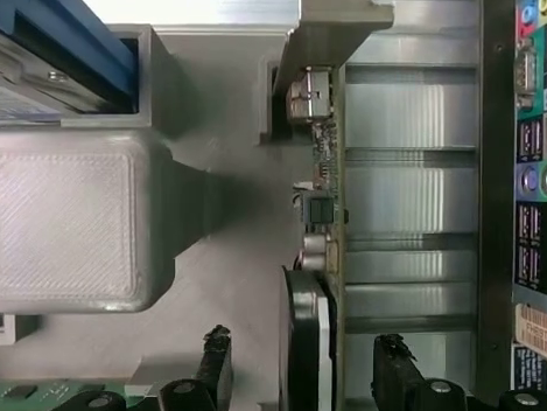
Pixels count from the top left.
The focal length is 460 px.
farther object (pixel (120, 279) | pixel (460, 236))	Pixel (460, 236)
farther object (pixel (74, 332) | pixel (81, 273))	Pixel (74, 332)
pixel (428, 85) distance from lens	0.216 metres
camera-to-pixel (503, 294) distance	0.204 metres
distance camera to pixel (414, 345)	0.219 metres
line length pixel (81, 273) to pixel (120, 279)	0.006 metres
